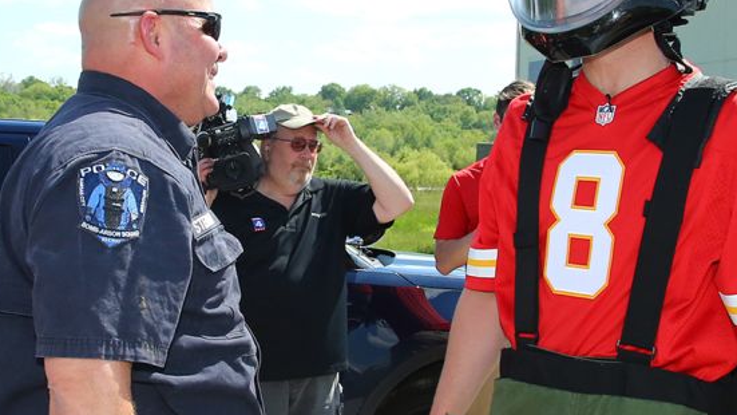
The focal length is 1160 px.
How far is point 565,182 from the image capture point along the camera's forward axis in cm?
251

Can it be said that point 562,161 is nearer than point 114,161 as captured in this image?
No

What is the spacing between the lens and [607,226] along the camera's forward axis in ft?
7.96

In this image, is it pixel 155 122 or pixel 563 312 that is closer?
pixel 155 122

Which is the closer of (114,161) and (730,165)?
(114,161)

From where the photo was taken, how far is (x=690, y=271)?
2.35 m

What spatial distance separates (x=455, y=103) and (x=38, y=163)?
167 feet

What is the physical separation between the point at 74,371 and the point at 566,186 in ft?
3.92

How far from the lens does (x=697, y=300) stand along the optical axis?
92.5 inches

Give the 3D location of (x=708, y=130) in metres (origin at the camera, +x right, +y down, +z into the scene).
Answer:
(0.64, -0.14, 2.38)

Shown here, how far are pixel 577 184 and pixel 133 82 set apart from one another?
96cm

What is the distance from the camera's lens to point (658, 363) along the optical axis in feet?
7.65

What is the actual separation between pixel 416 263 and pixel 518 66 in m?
18.3

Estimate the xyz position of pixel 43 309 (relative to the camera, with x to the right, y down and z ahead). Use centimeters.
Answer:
(-50, 16, 174)

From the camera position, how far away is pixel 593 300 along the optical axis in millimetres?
2416

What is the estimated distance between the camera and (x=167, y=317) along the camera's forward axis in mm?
1811

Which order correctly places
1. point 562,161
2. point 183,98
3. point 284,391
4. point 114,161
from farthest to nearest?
1. point 284,391
2. point 562,161
3. point 183,98
4. point 114,161

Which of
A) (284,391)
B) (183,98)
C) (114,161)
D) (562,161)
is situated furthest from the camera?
(284,391)

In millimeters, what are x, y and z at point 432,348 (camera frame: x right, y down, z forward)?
(281, 633, 5257)

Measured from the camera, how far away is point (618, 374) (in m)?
2.34

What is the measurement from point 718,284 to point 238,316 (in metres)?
0.94

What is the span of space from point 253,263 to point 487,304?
1817mm

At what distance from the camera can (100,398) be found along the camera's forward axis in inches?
68.1
